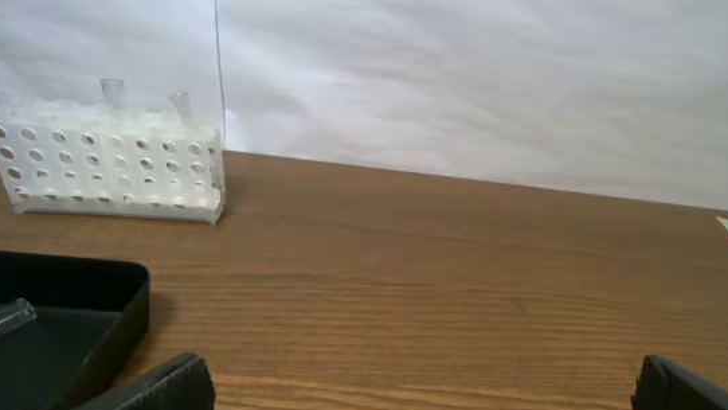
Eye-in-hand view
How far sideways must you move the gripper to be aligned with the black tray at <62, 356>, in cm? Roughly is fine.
left by 24 cm
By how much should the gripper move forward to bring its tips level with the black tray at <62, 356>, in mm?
143 mm
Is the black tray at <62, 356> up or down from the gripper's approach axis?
down
